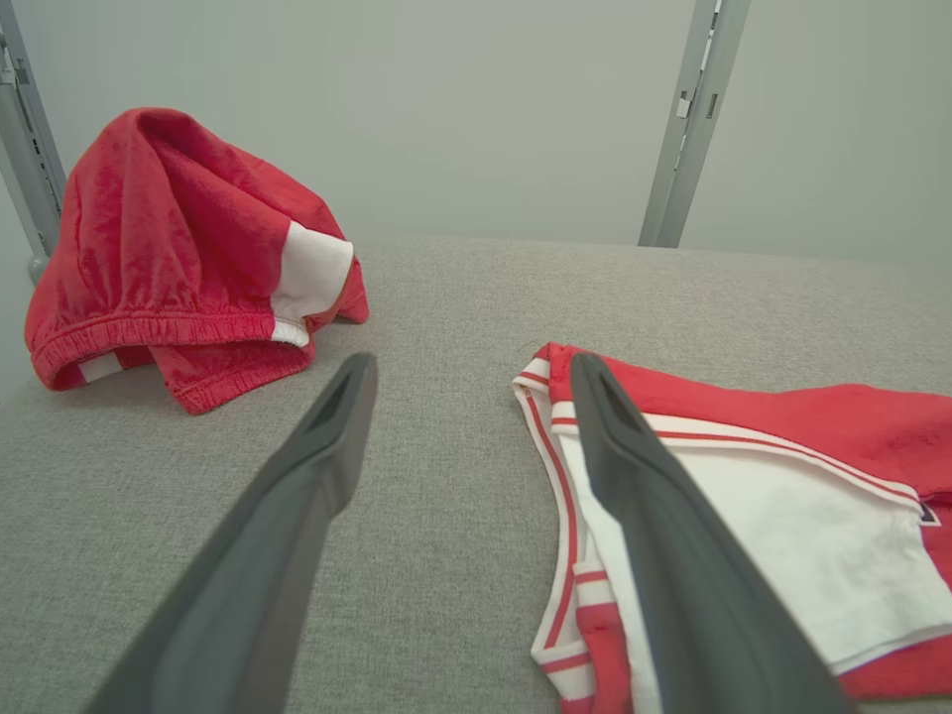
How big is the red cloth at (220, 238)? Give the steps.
Physical span: about 13.7 cm
Edge pixels: (173, 393), (247, 154)
Apparent span = sqrt((247 - 173)^2 + (393 - 154)^2) = 250 px
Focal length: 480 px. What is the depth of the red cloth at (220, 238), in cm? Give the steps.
Depth = focal length * physical span / apparent span = 480 * 13.7 / 250 = 26.3 cm
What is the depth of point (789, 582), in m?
0.186
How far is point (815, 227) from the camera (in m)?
0.813
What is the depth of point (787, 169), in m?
0.764
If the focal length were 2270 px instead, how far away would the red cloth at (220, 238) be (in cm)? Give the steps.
Depth = focal length * physical span / apparent span = 2270 * 13.7 / 250 = 124.4 cm
